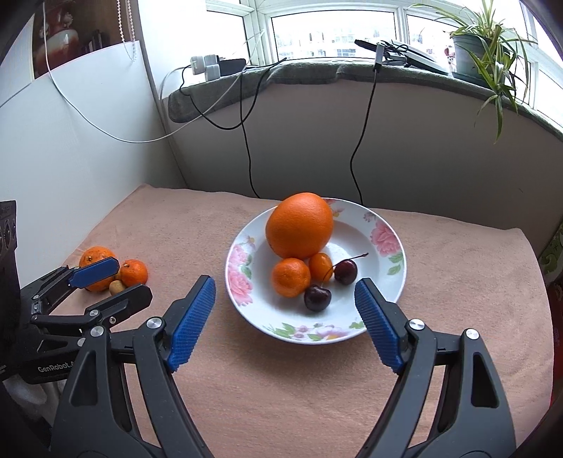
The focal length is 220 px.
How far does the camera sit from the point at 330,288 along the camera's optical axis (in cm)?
20.6

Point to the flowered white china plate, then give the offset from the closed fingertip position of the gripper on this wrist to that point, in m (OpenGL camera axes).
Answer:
[387, 261], offset (0.102, -0.001, -0.067)

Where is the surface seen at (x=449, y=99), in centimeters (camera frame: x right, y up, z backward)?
(28.2, 21.0, -24.1)

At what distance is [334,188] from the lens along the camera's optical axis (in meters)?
0.435

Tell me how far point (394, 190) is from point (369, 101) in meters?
0.179

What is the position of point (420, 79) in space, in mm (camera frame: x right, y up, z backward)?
(226, 236, -246)

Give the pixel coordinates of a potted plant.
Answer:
(482,46)

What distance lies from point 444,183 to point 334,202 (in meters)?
0.272

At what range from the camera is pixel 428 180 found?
1.147ft

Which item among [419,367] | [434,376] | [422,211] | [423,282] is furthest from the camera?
[422,211]

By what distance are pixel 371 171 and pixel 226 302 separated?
33.8cm

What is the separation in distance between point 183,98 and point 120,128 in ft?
0.562

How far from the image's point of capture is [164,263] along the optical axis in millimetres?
266

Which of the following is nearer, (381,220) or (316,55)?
(381,220)

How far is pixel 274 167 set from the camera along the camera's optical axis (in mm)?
455

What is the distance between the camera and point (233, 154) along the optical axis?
0.472 metres

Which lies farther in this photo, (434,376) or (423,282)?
(423,282)

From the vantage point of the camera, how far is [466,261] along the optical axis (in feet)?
0.634

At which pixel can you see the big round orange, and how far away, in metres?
[299,226], 0.201 metres

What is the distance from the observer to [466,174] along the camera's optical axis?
0.305 meters
